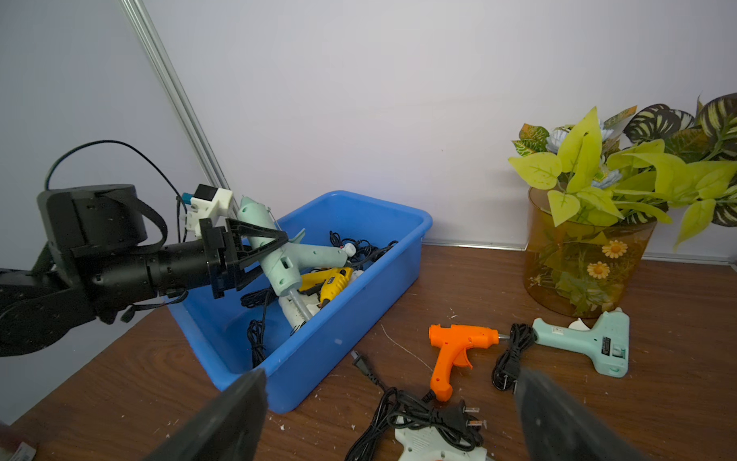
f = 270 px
the spot at pixel (579,50) or the spot at pixel (66,319) nearer to camera It looks like the spot at pixel (66,319) is nearer.
Depth comparison between the spot at pixel (620,365) and the spot at pixel (206,137): which is farther? The spot at pixel (206,137) is more distant.
distance camera the spot at pixel (277,167) 73.6 cm from the camera.
What's nearer the camera in this picture, the spot at pixel (612,17) or the spot at pixel (154,393)? The spot at pixel (612,17).
